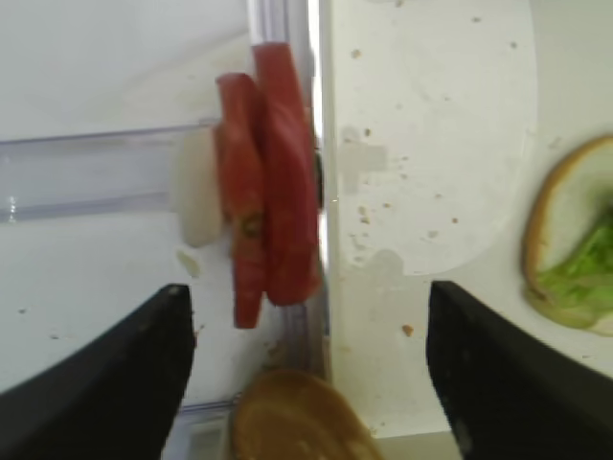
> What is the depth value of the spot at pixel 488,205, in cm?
It's about 21.5 centimeters away.
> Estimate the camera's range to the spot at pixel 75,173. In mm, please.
It's roughly 202 millimeters from the lens.
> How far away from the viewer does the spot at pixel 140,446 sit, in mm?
Looks like 76 millimeters.
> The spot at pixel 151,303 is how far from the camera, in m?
The depth is 0.104 meters.
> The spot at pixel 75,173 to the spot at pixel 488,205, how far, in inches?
7.2 inches
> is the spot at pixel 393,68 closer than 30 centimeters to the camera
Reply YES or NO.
YES
